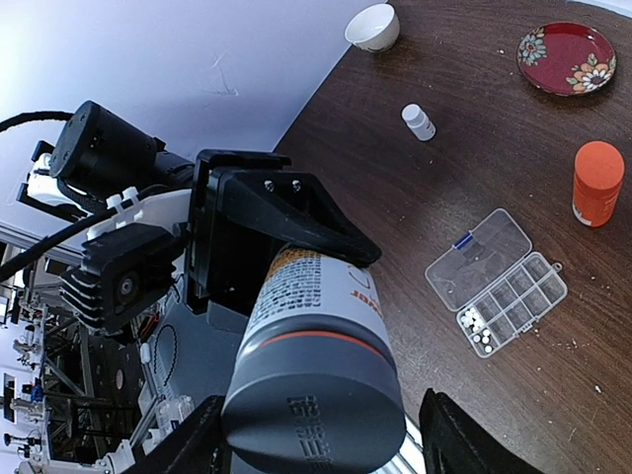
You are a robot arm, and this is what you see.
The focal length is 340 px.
<question>Someone directly behind the camera, looking where it looks, wants to face the small white bottle at pixel (413, 116). Should they turn right or left?
A. left B. right</question>
<answer>B. right</answer>
<question>A person stands across from the camera looking straight at it. To that person, is the small white bottle at pixel (413, 116) on the left or right side of the orange bottle at pixel (599, 167)?
A. right B. left</question>
<answer>A. right</answer>
<question>From the wrist camera's view, which side of the orange bottle at pixel (599, 167) faces toward the gripper: left or right?
A. right B. left</question>
<answer>B. left</answer>
